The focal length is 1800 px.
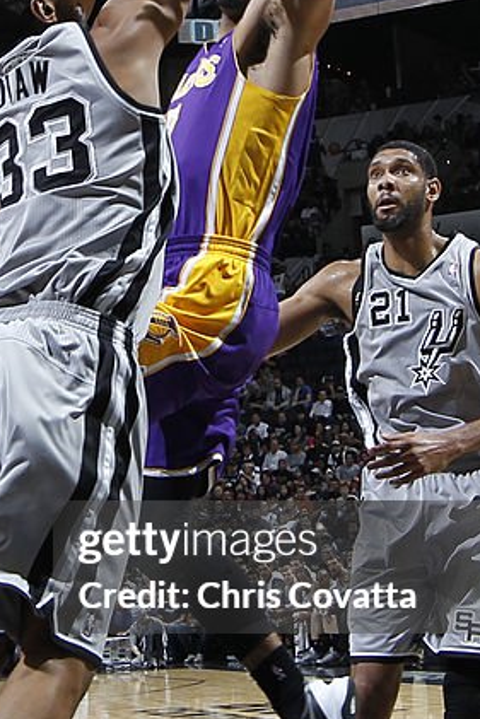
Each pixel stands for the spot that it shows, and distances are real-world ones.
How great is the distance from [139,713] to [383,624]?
411 inches

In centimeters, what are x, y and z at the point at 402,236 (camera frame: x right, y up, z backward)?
(51, 39, -567)

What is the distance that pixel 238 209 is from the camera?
4958 mm

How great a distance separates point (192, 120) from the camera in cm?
499

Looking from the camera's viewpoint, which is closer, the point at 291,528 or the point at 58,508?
the point at 58,508

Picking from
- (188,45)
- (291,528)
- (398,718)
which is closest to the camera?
(398,718)

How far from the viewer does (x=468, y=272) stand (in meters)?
5.56

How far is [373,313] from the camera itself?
5.69 meters

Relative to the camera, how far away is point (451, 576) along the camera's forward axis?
18.0 ft

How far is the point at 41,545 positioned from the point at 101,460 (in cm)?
22

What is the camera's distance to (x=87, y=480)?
3.64 m

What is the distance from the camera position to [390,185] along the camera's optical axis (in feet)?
18.4

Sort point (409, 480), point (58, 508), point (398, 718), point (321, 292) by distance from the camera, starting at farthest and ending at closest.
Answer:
point (398, 718)
point (321, 292)
point (409, 480)
point (58, 508)

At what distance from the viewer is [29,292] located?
3841mm

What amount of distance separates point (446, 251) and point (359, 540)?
96 cm

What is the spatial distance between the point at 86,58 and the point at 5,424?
0.84m

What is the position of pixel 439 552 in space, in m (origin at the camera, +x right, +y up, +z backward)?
(0.61, -0.59, -5.53)

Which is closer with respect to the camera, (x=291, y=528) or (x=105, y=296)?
(x=105, y=296)

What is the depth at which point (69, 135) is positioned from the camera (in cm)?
386

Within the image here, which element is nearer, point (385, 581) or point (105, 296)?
point (105, 296)

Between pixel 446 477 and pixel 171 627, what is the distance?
1428 cm

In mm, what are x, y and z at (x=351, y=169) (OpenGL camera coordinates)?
(1755, 3000, -28397)

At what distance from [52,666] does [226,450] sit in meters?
1.50
